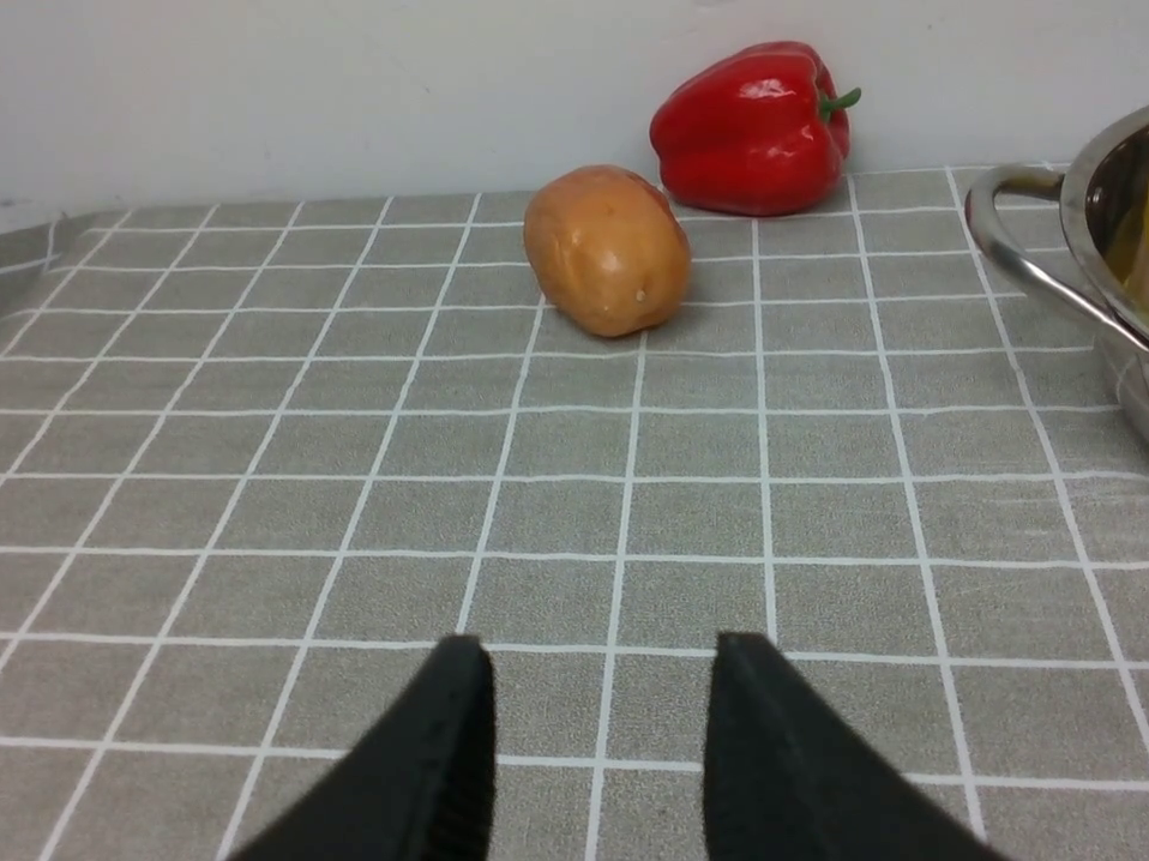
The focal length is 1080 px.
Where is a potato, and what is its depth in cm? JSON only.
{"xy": [607, 246], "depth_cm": 41.2}
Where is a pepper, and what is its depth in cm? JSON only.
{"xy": [751, 122], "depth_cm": 48.1}
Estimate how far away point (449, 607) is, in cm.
33.1
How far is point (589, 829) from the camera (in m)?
0.27
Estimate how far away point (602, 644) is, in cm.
31.4
